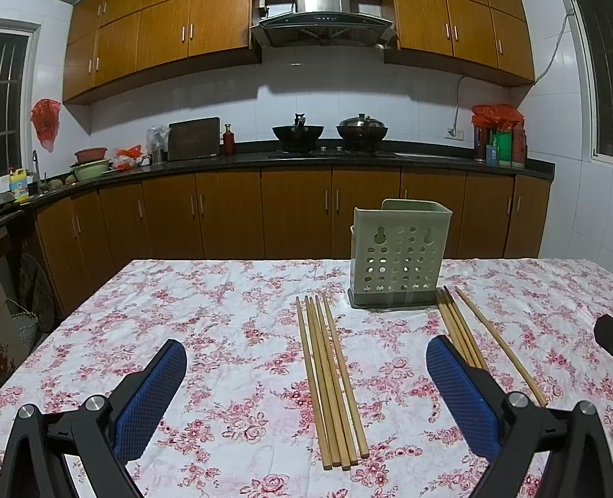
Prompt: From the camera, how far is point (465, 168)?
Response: 144.7 centimeters

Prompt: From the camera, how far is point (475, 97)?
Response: 176.5 centimeters

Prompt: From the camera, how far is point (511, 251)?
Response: 160.2 centimeters

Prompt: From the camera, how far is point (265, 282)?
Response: 47.6 centimeters

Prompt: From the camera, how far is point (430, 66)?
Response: 166.8 centimeters

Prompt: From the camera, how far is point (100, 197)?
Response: 154.1 centimeters

